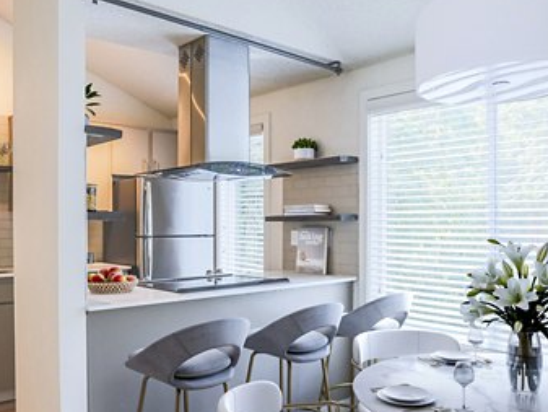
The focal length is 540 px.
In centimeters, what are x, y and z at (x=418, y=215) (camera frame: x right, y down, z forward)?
(98, 7, 368)

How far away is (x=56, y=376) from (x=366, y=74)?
9.34ft

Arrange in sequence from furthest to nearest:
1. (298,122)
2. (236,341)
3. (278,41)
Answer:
(298,122)
(278,41)
(236,341)

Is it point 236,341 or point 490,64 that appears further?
point 236,341

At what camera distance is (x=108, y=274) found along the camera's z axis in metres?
3.04

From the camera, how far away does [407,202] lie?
12.3ft

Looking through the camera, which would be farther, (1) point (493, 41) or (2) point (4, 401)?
(2) point (4, 401)

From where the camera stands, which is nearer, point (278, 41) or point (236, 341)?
point (236, 341)

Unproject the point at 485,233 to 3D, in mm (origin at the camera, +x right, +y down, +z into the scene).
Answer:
(1283, 170, 3299)

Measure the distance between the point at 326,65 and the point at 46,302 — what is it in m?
2.48

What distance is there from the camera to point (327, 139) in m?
4.24

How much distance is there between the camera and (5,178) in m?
4.90

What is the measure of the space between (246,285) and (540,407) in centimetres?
184

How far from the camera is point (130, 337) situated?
277cm

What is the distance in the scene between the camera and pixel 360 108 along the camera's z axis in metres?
4.01

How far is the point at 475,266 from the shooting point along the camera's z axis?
335 centimetres

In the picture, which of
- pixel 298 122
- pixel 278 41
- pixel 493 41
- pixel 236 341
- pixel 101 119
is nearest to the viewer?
pixel 493 41

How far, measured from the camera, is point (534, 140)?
3092mm

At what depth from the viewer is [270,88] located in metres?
4.61

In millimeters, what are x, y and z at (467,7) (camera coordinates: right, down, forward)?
(598, -612, 1707)

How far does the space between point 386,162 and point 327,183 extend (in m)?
0.53

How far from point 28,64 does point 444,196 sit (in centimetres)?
257

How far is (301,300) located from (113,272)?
129 centimetres
